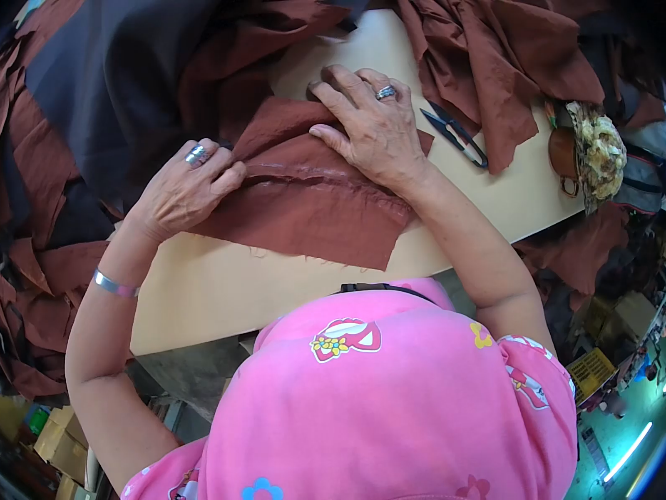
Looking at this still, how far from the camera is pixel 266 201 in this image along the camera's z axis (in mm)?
252

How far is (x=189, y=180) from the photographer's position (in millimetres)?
185

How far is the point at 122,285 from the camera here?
0.18m

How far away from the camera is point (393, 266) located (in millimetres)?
303

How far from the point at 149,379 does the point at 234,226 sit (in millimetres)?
2304

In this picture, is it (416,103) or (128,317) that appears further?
(416,103)

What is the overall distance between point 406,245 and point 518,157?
200mm

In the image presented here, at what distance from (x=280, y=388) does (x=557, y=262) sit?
0.64 metres

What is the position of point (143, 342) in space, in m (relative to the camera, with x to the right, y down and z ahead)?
(-0.322, 0.156, 0.326)

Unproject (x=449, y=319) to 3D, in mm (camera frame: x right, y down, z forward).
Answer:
(103, 59, 200)

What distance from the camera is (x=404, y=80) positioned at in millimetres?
213

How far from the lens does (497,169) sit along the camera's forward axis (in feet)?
0.79

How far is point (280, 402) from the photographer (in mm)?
160

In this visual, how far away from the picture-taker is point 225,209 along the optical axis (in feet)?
0.83

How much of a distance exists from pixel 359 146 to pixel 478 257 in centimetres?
15.8

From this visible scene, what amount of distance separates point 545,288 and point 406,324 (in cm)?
58.4

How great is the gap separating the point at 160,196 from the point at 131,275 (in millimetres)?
82

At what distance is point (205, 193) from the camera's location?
196mm

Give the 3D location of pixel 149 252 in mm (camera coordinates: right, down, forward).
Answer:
(-178, 0, 202)

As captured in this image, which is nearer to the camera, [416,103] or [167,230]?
[167,230]
